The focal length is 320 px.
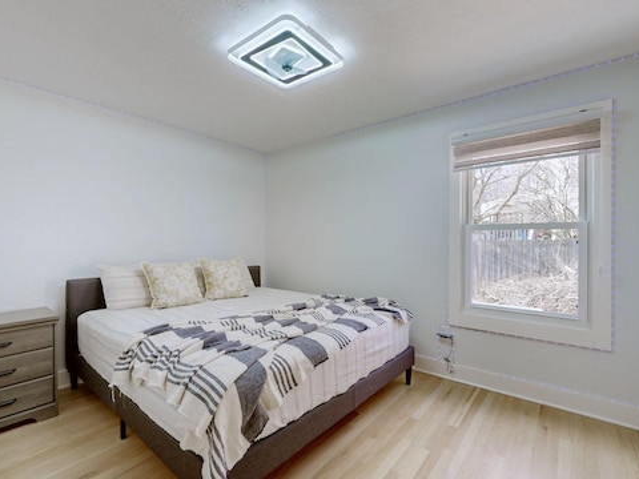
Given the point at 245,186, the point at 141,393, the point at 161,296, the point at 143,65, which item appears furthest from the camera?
the point at 245,186

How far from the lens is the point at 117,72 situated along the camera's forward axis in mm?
2240

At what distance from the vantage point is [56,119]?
257 centimetres

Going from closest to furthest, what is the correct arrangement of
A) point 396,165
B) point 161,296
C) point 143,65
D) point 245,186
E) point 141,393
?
point 141,393
point 143,65
point 161,296
point 396,165
point 245,186

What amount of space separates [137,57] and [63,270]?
1.85 meters

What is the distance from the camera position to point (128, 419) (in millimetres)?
1756

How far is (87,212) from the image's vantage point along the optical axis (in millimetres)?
2748

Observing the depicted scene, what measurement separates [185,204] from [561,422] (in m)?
3.75

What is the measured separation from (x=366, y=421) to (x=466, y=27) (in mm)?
2516

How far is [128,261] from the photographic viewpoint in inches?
119

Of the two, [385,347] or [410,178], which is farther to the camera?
[410,178]

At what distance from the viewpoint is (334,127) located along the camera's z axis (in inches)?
133

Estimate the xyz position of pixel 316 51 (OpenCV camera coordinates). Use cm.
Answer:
(-2, -119, 199)

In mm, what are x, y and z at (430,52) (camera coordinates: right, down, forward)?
(710, -1199, 2042)

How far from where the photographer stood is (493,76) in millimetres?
2367

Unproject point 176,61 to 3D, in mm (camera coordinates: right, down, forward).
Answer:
(-968, -1199, 2110)

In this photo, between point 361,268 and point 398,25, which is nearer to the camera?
point 398,25

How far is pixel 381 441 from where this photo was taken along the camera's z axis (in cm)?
195

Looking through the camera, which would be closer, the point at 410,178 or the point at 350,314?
the point at 350,314

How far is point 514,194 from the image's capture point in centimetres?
265

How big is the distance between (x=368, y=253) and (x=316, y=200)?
95 cm

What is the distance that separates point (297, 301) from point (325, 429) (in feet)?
4.38

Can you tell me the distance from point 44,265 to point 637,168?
4393 mm
